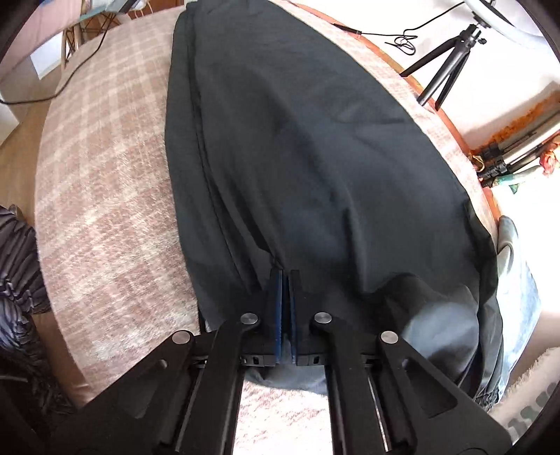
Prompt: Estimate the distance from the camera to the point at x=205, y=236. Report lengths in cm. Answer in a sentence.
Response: It's about 13.9 cm away.

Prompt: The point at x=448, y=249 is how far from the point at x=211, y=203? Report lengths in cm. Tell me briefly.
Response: Best guess: 24.3 cm.

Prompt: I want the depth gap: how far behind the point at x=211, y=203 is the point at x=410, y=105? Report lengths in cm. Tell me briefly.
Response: 11.8 cm farther.

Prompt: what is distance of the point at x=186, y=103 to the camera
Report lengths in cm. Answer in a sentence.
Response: The point at x=186, y=103 sits about 16.9 cm away.

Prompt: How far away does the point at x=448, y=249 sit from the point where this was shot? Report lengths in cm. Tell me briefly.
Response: Somewhere near 18.5 cm.

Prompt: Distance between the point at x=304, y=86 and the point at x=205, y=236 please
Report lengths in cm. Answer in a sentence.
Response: My estimate is 19.1 cm.

